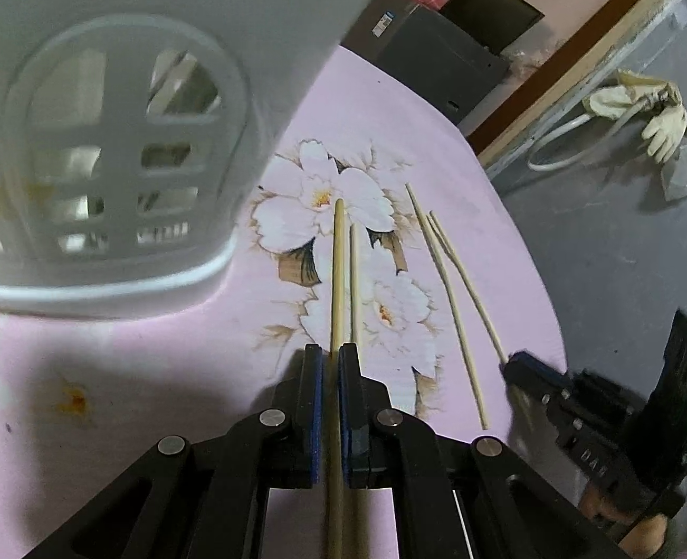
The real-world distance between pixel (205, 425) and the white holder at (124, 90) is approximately 103 millimeters.
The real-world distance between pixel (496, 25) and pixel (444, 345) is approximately 1327 millimeters.
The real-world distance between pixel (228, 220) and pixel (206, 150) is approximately 35 millimeters.
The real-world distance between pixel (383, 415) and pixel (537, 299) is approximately 288 millimeters.
